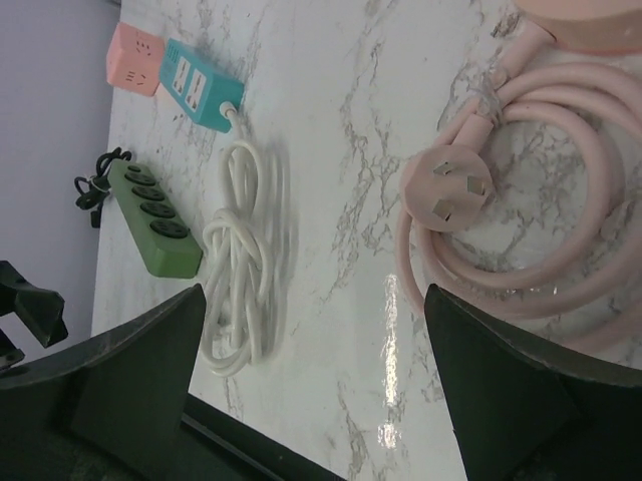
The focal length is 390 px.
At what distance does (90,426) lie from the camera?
75 mm

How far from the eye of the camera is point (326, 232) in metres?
0.252

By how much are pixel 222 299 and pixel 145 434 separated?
223 millimetres

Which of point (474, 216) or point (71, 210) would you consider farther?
point (71, 210)

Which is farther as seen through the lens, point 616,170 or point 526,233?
point 526,233

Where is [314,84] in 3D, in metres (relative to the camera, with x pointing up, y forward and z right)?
(0.111, 0.276, -0.003)

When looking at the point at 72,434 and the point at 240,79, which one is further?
the point at 240,79

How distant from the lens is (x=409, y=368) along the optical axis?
0.196m

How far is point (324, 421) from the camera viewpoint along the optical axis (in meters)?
0.238

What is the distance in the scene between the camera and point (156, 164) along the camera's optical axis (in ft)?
1.690

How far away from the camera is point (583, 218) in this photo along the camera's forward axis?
14.1 cm

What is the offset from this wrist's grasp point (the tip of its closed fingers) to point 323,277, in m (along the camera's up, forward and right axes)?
(-0.002, 0.101, 0.005)

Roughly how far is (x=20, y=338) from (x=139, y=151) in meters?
0.411

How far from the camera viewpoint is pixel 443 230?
169 millimetres

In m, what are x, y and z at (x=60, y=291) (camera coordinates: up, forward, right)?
(-0.093, 0.729, -0.485)

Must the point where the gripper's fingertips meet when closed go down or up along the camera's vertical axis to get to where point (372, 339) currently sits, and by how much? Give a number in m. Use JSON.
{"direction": "down", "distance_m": 0.033}

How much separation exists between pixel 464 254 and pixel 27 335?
0.790 metres

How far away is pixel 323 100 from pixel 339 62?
0.026 metres

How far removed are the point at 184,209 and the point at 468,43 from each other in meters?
0.337

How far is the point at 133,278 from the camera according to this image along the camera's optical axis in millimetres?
545

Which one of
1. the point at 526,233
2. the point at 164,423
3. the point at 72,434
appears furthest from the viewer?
the point at 526,233

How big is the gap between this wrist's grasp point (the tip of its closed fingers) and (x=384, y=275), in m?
0.074

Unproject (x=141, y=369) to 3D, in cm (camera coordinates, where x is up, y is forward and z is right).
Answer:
(-3.1, 9.6, -4.4)

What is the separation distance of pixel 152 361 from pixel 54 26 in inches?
35.63

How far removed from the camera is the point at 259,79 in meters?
0.334

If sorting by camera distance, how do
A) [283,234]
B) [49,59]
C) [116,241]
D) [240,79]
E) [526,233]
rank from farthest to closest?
[49,59], [116,241], [240,79], [283,234], [526,233]

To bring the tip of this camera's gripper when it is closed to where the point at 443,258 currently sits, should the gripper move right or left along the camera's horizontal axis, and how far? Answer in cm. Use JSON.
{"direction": "right", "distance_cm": 6.0}
